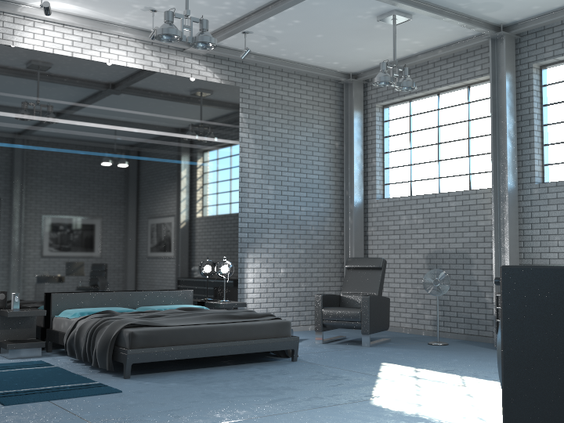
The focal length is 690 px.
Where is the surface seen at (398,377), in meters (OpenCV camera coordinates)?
(1.05, 1.50, 6.29)

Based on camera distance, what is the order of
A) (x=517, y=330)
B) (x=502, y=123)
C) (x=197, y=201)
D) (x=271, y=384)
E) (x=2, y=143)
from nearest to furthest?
(x=517, y=330) < (x=271, y=384) < (x=2, y=143) < (x=502, y=123) < (x=197, y=201)

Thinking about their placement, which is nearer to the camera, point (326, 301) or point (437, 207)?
point (326, 301)

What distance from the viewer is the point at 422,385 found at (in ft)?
19.2

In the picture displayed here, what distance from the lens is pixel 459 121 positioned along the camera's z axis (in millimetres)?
9749

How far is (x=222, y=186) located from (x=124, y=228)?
1.53m

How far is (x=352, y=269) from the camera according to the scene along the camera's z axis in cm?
944

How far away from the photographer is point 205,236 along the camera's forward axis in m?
9.36

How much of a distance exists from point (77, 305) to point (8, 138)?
2.07 meters

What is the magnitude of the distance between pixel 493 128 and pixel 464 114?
1.05 metres

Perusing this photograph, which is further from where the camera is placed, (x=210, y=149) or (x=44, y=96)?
(x=210, y=149)

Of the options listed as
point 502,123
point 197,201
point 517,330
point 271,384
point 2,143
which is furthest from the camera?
point 197,201

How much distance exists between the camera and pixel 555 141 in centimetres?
854

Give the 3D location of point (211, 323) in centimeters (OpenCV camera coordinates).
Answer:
(-69, 110, 684)

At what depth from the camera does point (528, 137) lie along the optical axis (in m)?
8.62

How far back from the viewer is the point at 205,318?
7051mm

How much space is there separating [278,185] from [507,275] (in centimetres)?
971

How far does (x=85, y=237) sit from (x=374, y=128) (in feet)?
15.9

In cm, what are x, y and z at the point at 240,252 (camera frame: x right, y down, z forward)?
(-59, 58, 984)

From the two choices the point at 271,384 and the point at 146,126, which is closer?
the point at 271,384

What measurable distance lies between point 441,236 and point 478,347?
178 cm

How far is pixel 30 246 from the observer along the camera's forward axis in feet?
26.2

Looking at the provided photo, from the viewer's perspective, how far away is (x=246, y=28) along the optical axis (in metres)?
8.50
